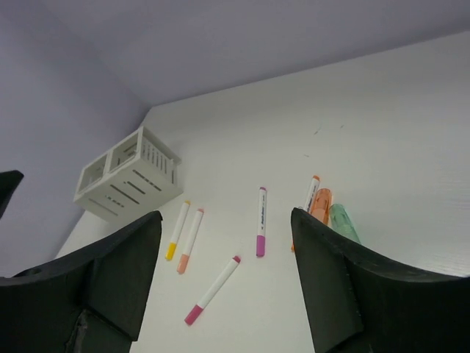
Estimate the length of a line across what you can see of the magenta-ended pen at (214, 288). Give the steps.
Physical size ≈ 12.5 cm
Opposite edges: (186, 324), (239, 257)
Size in the image = √((239 − 186)² + (324 − 257)²) = 85 px
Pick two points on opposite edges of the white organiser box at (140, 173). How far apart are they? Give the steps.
Physical size ≈ 21.8 cm
Opposite edges: (89, 211), (172, 151)
Size in the image = √((172 − 89)² + (211 − 151)²) = 102 px
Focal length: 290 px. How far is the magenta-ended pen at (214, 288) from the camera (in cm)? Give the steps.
Distance = focal length × physical size ÷ size in the image = 290 × 12.5 ÷ 85 = 42.6 cm
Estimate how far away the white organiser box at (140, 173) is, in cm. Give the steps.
Distance = focal length × physical size ÷ size in the image = 290 × 21.8 ÷ 102 = 62.0 cm
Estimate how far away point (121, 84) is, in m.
0.922
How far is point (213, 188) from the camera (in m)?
0.575
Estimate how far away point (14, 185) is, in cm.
35.7
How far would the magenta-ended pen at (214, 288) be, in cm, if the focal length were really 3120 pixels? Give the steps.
Distance = focal length × physical size ÷ size in the image = 3120 × 12.5 ÷ 85 = 458.8 cm
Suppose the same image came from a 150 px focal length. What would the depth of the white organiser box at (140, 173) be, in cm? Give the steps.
Distance = focal length × physical size ÷ size in the image = 150 × 21.8 ÷ 102 = 32.1 cm
